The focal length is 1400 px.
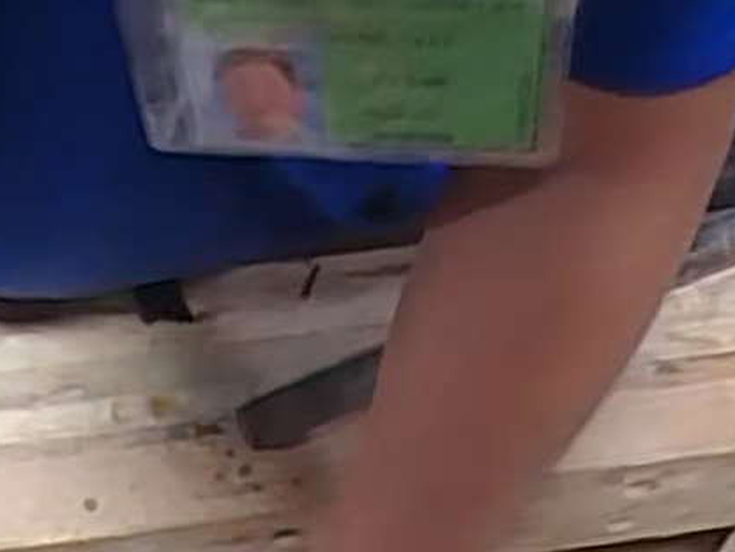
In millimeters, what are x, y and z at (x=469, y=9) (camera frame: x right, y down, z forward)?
(22, -57, 307)

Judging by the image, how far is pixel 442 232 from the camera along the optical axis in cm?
47.8

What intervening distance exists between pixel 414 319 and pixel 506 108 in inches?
6.45

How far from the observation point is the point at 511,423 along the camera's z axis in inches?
18.31

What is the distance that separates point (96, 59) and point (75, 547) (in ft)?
0.922

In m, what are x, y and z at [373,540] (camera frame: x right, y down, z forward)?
(0.002, 0.092, 0.484)

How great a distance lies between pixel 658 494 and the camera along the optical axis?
629 mm

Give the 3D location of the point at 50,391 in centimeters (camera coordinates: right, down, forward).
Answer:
(-14.0, 5.1, 61.1)

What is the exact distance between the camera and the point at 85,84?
0.376 metres

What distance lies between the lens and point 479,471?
1.545 feet

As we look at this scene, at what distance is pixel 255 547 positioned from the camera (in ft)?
1.996

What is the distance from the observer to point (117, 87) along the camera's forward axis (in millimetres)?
378

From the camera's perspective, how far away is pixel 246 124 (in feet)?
1.126

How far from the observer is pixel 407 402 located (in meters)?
0.480
